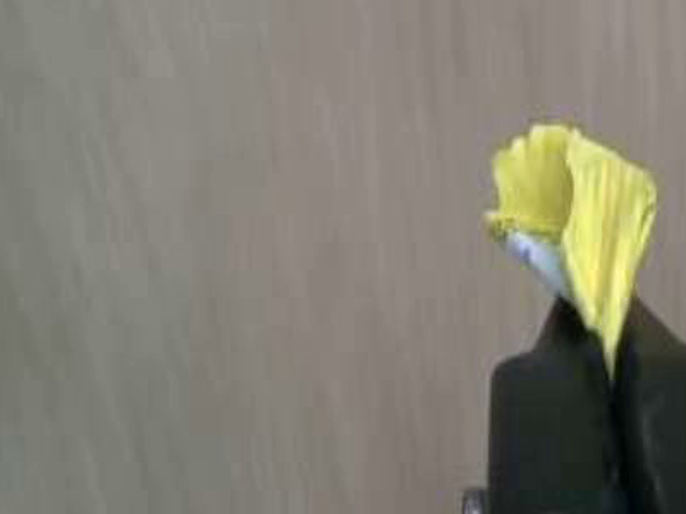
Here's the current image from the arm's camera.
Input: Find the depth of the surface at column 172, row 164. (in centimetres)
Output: 26.3
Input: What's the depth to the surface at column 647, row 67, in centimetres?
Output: 24.0
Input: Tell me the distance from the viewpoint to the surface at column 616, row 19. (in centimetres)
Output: 24.7
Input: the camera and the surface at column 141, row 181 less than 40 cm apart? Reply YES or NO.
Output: YES
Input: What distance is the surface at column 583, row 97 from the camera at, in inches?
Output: 9.5
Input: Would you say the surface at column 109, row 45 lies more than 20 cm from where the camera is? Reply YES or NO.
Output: YES
